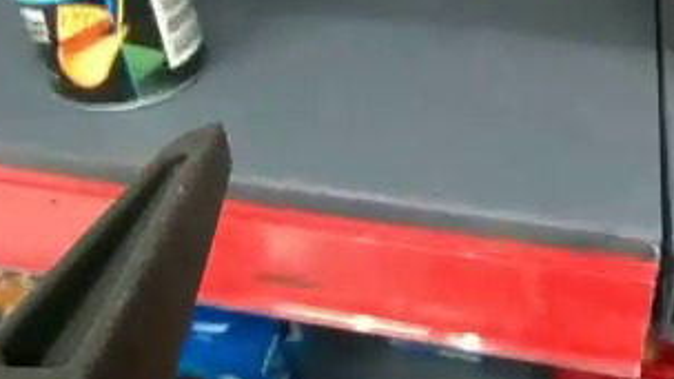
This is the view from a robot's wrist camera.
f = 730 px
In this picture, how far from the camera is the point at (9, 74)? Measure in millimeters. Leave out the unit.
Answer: 342
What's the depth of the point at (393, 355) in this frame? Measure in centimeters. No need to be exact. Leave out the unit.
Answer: 63
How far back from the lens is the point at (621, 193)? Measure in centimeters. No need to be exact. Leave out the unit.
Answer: 25
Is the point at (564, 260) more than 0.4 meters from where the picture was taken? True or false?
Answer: false
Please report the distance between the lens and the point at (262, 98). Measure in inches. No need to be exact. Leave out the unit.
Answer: 12
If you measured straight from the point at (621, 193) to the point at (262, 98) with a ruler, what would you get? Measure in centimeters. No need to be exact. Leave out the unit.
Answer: 15
